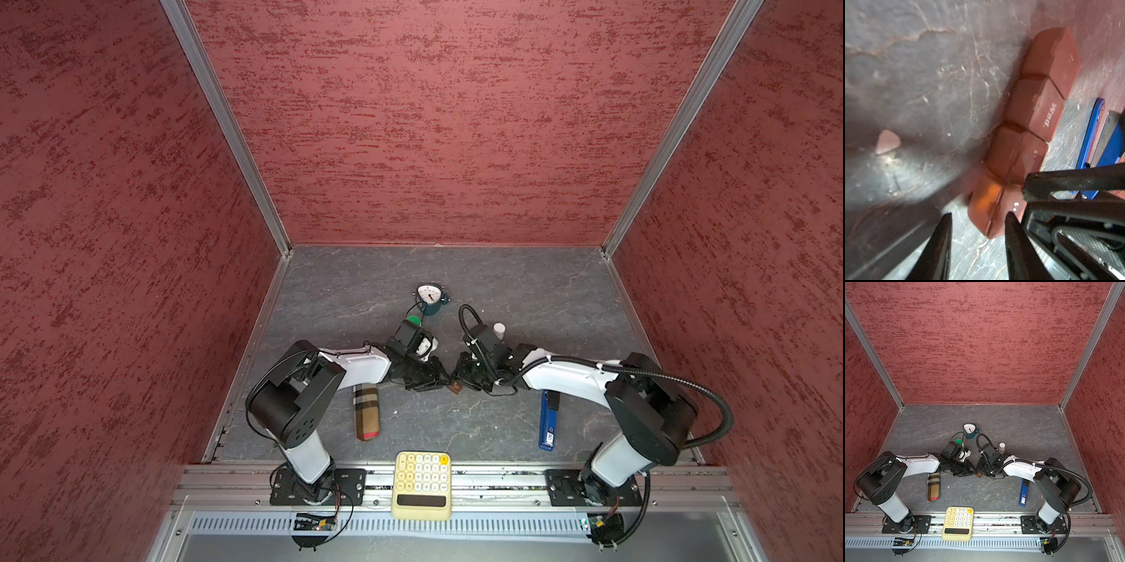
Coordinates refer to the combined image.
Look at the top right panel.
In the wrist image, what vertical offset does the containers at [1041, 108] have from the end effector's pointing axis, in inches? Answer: 2 up
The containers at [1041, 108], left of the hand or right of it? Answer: right
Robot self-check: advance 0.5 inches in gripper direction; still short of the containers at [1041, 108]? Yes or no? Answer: yes
